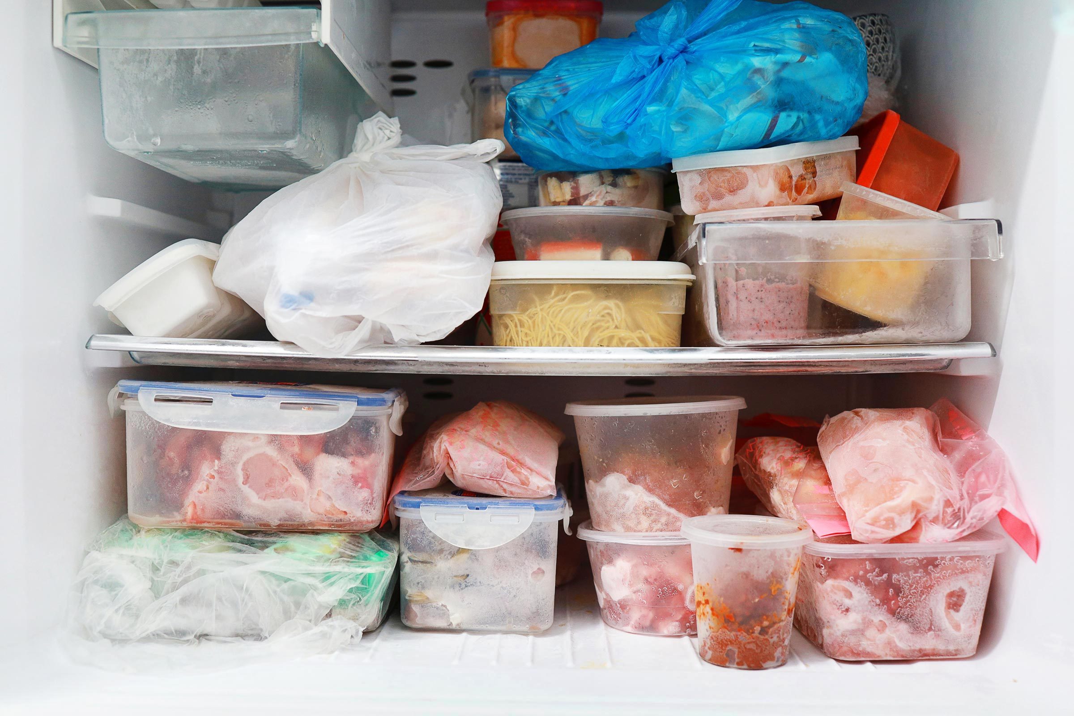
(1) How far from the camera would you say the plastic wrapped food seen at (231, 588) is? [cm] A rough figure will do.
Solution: 70
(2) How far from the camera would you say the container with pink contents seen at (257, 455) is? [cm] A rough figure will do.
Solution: 71
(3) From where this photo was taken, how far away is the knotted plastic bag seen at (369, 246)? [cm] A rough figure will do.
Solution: 67
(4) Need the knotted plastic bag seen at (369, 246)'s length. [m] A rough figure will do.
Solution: 0.20
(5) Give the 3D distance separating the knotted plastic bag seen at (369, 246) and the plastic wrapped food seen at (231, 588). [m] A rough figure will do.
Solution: 0.25
